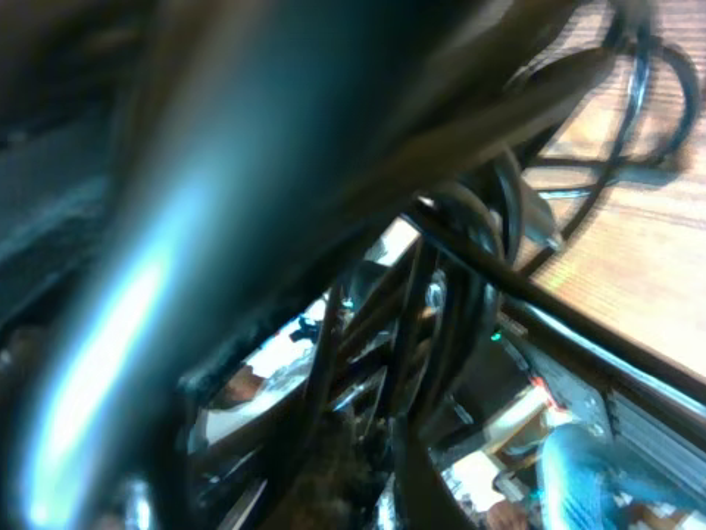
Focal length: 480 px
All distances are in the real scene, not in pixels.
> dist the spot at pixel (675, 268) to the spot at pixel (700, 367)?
approx. 6.8 centimetres
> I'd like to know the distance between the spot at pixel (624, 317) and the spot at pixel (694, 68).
approx. 16.4 centimetres
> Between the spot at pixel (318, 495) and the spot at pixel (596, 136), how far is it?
approx. 20.3 centimetres
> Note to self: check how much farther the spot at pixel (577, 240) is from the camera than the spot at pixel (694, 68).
approx. 12.0 centimetres
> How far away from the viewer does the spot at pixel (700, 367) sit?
approx. 24.0 centimetres
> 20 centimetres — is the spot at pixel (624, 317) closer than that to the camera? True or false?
false
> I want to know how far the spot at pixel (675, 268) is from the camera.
approx. 21.3 centimetres
